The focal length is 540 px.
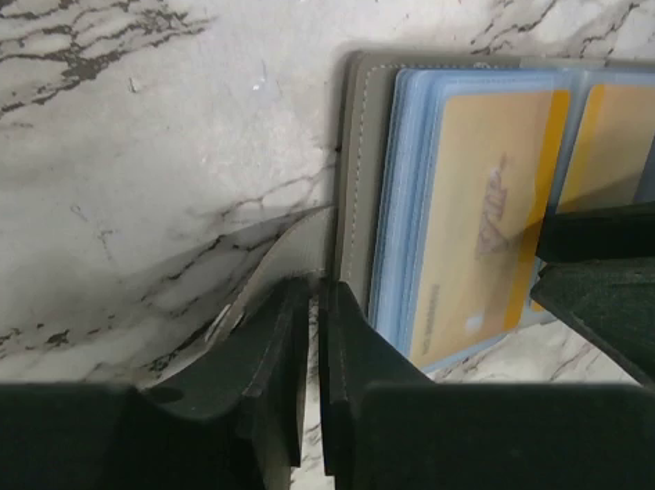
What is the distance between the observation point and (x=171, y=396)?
7.1 centimetres

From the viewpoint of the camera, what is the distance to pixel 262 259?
0.474 ft

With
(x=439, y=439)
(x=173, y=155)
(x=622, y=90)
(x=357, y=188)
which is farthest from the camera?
(x=622, y=90)

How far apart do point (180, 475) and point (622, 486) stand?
0.039 meters

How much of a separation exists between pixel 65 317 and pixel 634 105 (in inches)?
7.53

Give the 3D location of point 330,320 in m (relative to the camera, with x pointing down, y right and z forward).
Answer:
(0.017, 0.001, 0.122)

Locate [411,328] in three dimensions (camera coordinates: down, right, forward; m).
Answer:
(0.025, 0.026, 0.165)

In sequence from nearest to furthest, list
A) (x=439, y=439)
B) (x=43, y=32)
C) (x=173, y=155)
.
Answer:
(x=439, y=439)
(x=43, y=32)
(x=173, y=155)

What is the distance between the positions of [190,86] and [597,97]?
13.2 cm

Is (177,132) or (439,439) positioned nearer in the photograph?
(439,439)

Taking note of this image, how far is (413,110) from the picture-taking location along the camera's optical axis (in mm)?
135

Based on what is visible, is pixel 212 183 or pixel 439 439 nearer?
pixel 439 439

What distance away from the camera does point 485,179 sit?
0.514 feet

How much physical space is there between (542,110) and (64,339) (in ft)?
0.470

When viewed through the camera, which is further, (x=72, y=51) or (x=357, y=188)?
(x=357, y=188)

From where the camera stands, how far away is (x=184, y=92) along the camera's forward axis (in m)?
0.117

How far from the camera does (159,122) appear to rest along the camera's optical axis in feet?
0.385

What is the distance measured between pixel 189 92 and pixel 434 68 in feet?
0.213

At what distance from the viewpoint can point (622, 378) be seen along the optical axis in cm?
29.1

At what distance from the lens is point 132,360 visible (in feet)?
0.452

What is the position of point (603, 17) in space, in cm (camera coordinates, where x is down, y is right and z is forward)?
(-7.5, 9.1, 17.2)

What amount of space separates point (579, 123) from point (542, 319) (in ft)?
0.250

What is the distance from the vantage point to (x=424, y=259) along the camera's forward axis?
0.514ft
